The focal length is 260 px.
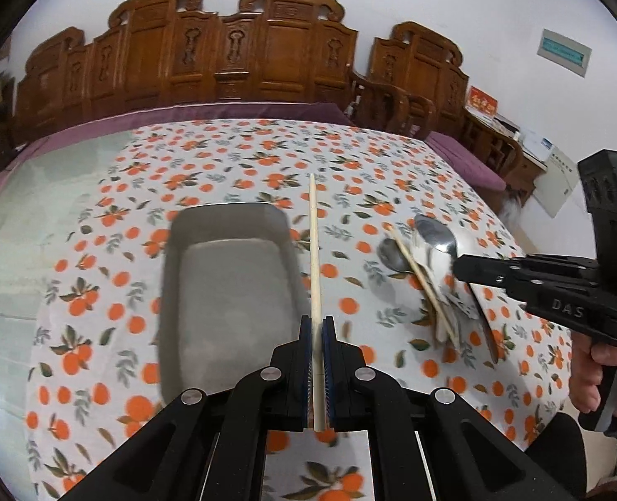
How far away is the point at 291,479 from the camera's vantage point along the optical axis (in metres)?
0.140

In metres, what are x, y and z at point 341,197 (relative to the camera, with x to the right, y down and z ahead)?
(0.052, -0.085, 0.401)

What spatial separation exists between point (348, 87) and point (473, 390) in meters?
1.351

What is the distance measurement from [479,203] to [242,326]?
59.1 centimetres

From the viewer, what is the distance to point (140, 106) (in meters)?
0.911

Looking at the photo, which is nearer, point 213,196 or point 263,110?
point 213,196

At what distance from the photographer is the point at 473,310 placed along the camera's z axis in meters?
0.288

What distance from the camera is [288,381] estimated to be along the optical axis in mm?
78

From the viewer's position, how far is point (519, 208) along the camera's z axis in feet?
4.446

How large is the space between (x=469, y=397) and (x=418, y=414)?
0.227m

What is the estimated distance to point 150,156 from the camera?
16.24 inches

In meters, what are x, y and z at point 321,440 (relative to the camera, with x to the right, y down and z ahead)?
(0.009, 0.156, 0.168)

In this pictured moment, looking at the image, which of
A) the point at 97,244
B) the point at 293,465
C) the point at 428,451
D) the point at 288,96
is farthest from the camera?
the point at 288,96

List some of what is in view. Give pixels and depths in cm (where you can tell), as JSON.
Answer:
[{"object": "spoon", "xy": [436, 233], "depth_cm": 18.2}, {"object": "grey metal tray", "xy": [229, 302], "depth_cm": 24.2}, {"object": "orange-print cloth", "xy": [234, 169], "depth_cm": 40.8}, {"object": "pale wooden chopstick", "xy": [314, 251]}]

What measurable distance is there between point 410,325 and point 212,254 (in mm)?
237

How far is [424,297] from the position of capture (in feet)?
0.954

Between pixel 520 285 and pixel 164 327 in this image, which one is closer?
pixel 520 285

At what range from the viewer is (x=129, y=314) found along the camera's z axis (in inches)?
8.23
